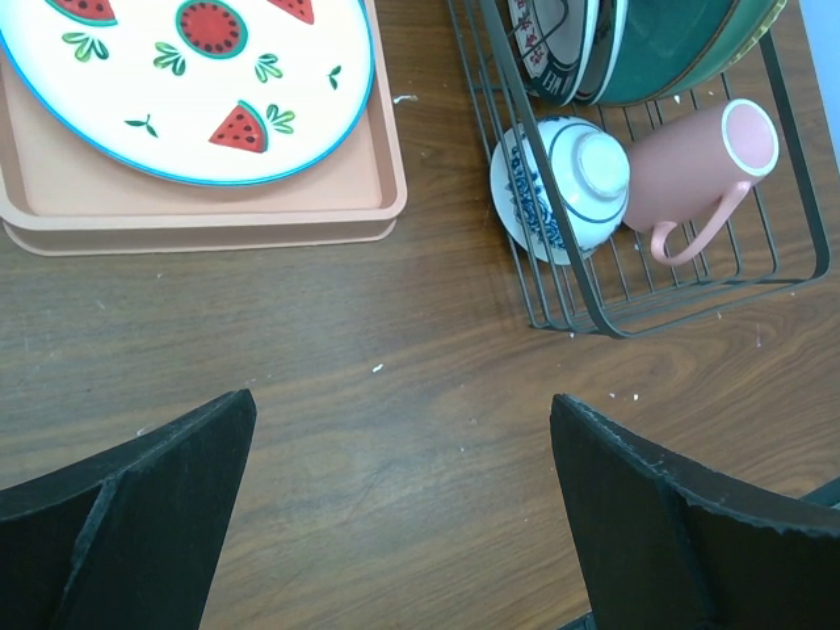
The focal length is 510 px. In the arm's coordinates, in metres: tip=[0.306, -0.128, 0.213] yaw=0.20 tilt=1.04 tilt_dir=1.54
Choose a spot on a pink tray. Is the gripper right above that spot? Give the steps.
Pink tray: pixel (71, 202)
Going straight down, the gripper lands at: (293, 401)
Offset right in the picture ≈ -0.129 m
Offset up in the picture ≈ 0.107 m
Picture right, in the arm's axes = (cos(yaw), sin(yaw)) = (cos(0.20), sin(0.20)) = (0.980, 0.199)
Picture up, in the arm's axes = (-sin(yaw), cos(yaw)) = (-0.199, 0.980)
Move = offset right × picture right + offset up × picture up = -0.129 × (0.980, 0.199) + 0.107 × (-0.199, 0.980) = (-0.148, 0.079) m
Goal = tip + move = (0.306, -0.128) + (-0.148, 0.079) = (0.158, -0.049) m
Distance to move = √((-0.148)² + 0.079²) = 0.168 m
Lined up (within 0.02 m)? 0.168 ≥ 0.02, so no
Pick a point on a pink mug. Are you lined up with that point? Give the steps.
Pink mug: pixel (701, 163)
Going straight down, the gripper lands at: (293, 401)
Offset right in the picture ≈ 0.248 m
Offset up in the picture ≈ 0.163 m
Picture right, in the arm's axes = (cos(yaw), sin(yaw)) = (cos(0.20), sin(0.20)) = (0.980, 0.199)
Picture up, in the arm's axes = (-sin(yaw), cos(yaw)) = (-0.199, 0.980)
Move = offset right × picture right + offset up × picture up = 0.248 × (0.980, 0.199) + 0.163 × (-0.199, 0.980) = (0.211, 0.209) m
Goal = tip + move = (0.306, -0.128) + (0.211, 0.209) = (0.517, 0.081) m
Distance to move = √(0.211² + 0.209²) = 0.297 m
Lined up (within 0.02 m)? 0.297 ≥ 0.02, so no
